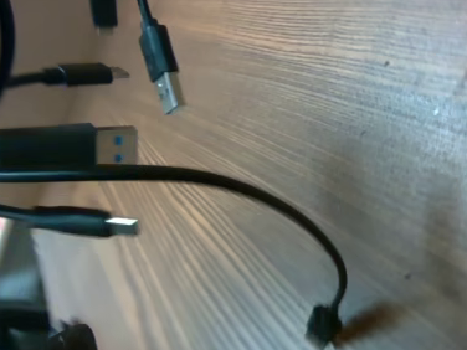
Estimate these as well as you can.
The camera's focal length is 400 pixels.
Exceeds 3.4 cm in width: the small plug at pixel <326, 324>? Return JSON.
=> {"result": false}
Compute the depth of the small plug at pixel <326, 324> in camera coordinates. Measure in cm. Return JSON.
=> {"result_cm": 20}
